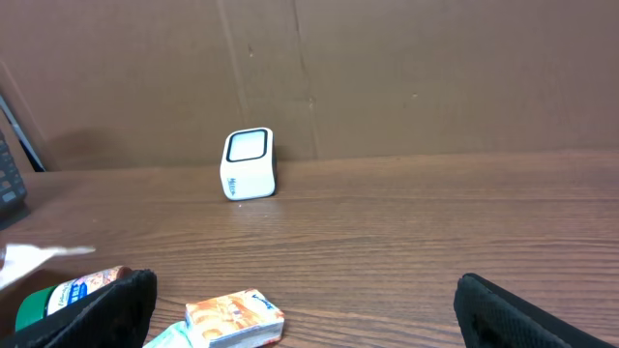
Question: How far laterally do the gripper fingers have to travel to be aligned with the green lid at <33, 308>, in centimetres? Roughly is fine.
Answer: Approximately 25 cm left.

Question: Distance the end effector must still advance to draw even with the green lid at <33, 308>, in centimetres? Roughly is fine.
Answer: Roughly 13 cm.

